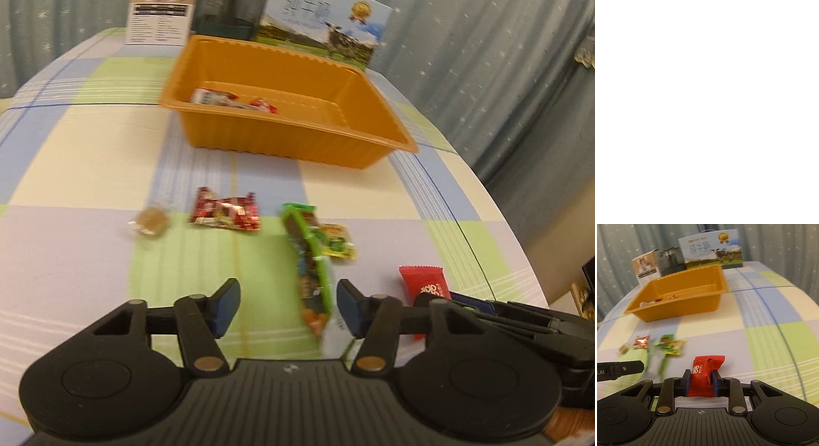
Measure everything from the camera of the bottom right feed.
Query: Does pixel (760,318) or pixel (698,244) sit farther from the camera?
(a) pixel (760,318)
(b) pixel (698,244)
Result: (b) pixel (698,244)
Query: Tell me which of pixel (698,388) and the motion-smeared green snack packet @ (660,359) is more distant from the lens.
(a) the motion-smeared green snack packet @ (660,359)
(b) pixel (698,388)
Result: (a) the motion-smeared green snack packet @ (660,359)
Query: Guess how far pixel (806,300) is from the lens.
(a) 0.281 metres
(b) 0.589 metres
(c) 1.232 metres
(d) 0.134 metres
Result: (a) 0.281 metres
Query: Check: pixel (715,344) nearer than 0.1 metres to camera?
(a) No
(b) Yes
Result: (a) No
